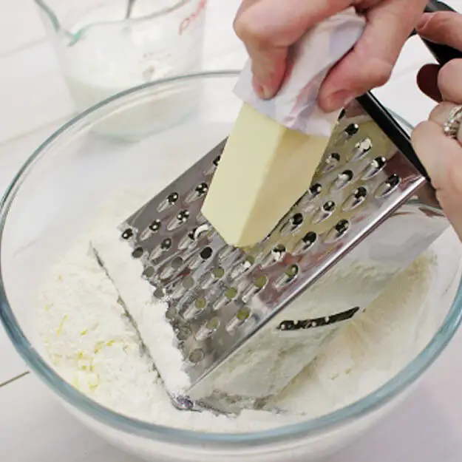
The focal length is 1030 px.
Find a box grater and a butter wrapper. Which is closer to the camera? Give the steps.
Box grater: at (285, 268), depth ≈ 51.6 cm
Butter wrapper: at (307, 75), depth ≈ 42.4 cm
Depths: 42.4 < 51.6
Answer: butter wrapper
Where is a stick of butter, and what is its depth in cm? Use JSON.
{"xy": [277, 138], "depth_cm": 44.9}
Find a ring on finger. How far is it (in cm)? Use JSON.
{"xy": [453, 123], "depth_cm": 46.4}
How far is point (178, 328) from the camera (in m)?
0.546
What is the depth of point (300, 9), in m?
0.400
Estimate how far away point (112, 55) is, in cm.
70.0
